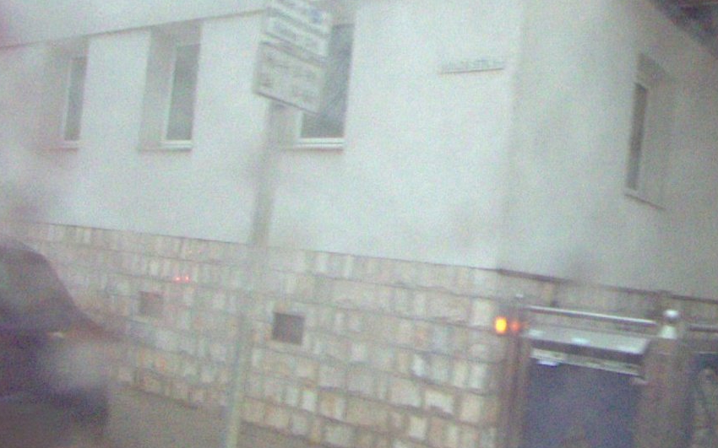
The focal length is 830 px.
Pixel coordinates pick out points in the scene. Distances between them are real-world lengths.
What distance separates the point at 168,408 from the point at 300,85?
4.62 metres

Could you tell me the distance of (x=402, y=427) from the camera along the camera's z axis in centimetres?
590

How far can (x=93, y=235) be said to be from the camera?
909 centimetres

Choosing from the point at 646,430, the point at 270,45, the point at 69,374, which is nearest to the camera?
the point at 270,45

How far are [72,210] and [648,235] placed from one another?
5965mm

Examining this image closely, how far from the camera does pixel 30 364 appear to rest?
4318mm

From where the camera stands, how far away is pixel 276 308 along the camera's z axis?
23.3 ft

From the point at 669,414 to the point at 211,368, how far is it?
164 inches

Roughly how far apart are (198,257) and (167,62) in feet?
6.92

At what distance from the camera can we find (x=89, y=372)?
463 cm

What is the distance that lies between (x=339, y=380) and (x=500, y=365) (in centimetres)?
144

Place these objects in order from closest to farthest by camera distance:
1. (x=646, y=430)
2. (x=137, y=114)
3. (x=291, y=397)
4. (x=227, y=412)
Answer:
(x=646, y=430) → (x=291, y=397) → (x=227, y=412) → (x=137, y=114)

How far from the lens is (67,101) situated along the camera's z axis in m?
10.2

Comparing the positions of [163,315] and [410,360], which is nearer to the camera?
[410,360]

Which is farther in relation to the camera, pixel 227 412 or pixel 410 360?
pixel 227 412

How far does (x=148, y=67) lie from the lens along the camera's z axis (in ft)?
28.7

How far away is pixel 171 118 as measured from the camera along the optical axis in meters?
8.85

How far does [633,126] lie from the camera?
6.78 meters

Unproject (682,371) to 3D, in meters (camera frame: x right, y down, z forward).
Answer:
(2.01, 0.88, 4.92)

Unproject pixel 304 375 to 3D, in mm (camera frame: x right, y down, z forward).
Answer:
(-425, 1166, 6723)

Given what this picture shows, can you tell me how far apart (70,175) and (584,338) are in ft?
20.5

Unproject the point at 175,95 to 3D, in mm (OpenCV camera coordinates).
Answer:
(-1783, -1204, 8846)

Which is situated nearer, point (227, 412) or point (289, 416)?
point (289, 416)
